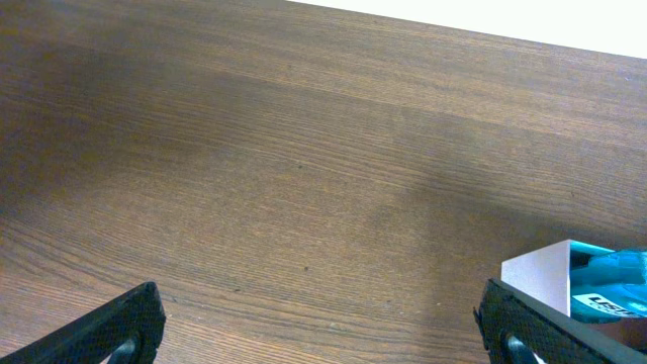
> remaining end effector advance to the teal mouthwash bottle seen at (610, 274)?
Roughly 8.8 centimetres
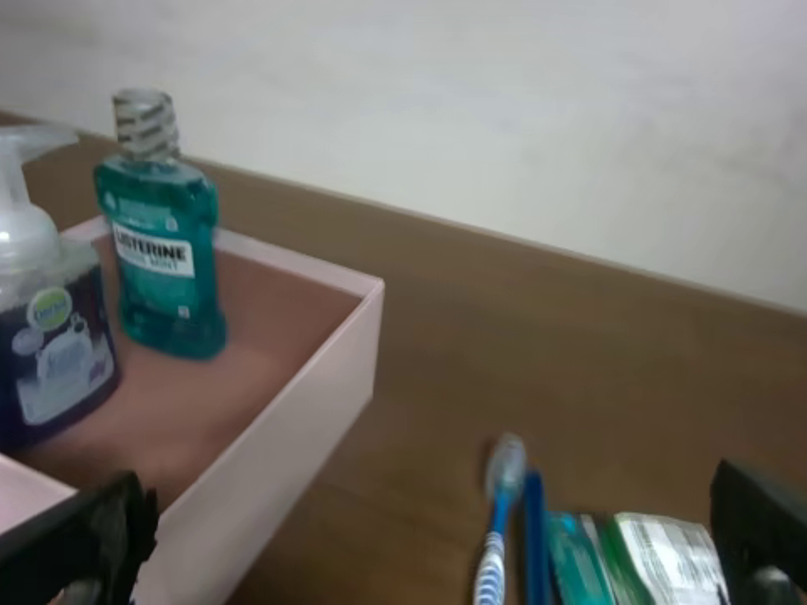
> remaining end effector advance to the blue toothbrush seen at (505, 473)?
Roughly 17.3 centimetres
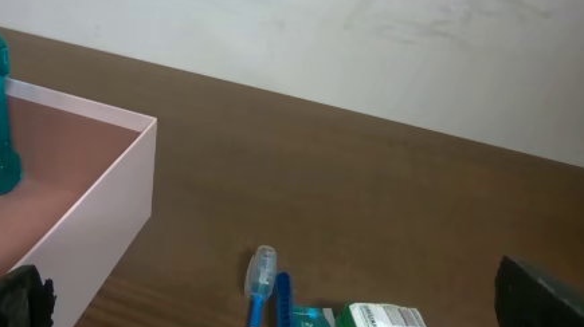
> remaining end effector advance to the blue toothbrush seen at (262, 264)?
Roughly 17.1 centimetres
